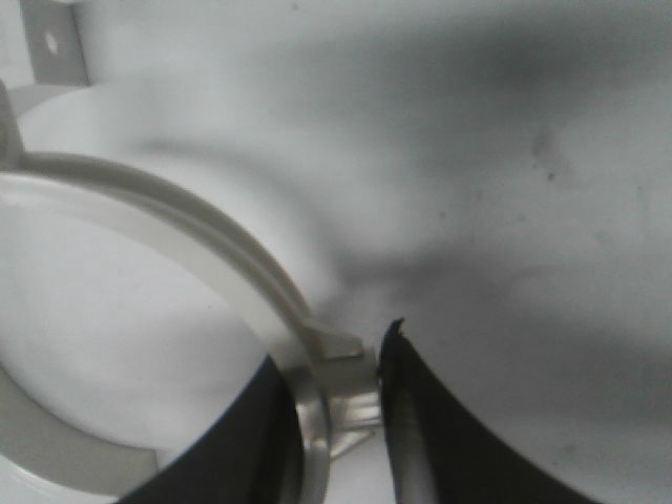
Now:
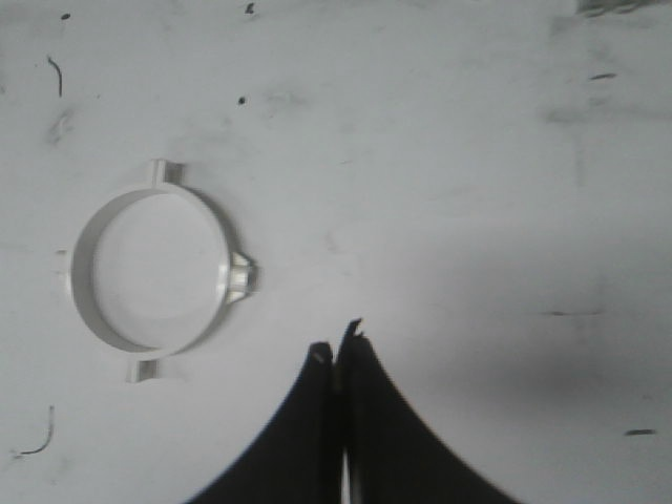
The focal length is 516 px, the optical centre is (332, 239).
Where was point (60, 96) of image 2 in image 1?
out of view
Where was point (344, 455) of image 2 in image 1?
on the gripper
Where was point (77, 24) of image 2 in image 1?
out of view
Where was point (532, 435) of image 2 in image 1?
out of view
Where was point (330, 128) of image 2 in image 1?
out of view
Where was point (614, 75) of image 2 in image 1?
out of view
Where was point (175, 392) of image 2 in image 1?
out of view
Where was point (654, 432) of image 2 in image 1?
out of view
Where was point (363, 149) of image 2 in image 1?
out of view
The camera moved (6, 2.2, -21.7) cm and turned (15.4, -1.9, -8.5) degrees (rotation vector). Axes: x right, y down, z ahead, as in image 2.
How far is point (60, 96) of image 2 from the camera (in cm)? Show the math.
Same point in image 1: out of view, so can't triangulate
Depth by eye: about 39.2 cm
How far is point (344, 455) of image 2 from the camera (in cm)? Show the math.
Same point in image 1: it moves with the camera, so can't triangulate
Depth by eye: about 10.6 cm
